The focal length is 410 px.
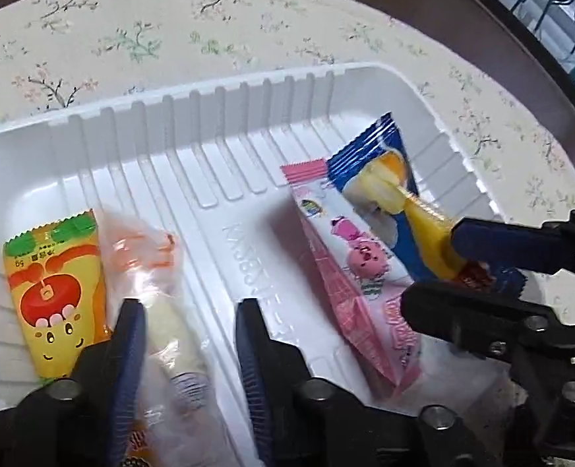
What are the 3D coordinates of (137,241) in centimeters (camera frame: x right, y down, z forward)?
(-5.8, 0.3, 15.1)

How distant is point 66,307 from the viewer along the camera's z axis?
0.440 ft

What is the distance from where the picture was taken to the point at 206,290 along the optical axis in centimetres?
17.7

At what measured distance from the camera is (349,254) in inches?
6.68

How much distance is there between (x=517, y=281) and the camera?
0.197 metres

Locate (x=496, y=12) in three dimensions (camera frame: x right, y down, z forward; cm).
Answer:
(131.1, -121.1, 190.9)

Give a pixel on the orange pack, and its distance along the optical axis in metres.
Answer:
(53, 294), 0.135 metres

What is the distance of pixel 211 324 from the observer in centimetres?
17.0

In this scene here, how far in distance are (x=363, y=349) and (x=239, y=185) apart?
10.2cm

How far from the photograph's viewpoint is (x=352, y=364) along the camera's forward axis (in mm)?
184

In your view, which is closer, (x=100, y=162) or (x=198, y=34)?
(x=100, y=162)

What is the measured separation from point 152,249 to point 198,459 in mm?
83

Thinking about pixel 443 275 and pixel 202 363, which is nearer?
pixel 202 363

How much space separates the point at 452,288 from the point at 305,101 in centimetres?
15.1

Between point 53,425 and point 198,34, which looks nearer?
point 53,425

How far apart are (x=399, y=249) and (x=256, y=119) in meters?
0.105

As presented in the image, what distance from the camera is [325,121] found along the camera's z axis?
252 mm

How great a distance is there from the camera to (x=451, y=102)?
1.061 ft
